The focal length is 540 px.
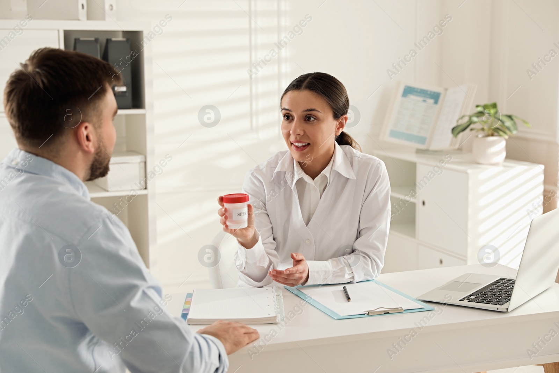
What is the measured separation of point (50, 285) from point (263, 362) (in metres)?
0.62

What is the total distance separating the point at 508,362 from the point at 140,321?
3.75 feet

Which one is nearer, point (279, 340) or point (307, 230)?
point (279, 340)

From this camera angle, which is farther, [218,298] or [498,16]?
[498,16]

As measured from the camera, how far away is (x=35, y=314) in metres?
1.07

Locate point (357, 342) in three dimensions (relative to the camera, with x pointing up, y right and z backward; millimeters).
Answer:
(-433, 216, -1489)

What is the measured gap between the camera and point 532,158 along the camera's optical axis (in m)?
3.66

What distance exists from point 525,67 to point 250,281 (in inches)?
107

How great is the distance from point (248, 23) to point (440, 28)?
154cm

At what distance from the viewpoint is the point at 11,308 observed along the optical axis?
3.51 ft

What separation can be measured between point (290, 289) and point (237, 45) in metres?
2.37

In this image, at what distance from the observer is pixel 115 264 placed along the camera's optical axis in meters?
1.06

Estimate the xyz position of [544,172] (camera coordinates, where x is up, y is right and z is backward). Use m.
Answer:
(0.09, 1.74, -3.54)

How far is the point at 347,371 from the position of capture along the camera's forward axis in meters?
1.50

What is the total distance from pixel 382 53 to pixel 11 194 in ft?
11.3

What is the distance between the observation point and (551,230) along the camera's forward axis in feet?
5.23

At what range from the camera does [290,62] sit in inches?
154

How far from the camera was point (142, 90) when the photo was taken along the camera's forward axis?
3037 millimetres

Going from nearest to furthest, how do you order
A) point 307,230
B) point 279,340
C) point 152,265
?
point 279,340
point 307,230
point 152,265

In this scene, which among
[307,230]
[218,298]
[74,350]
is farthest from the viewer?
[307,230]

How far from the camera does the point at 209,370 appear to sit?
48.0 inches

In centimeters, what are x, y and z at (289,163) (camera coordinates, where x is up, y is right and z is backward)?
(10, 4, -223)
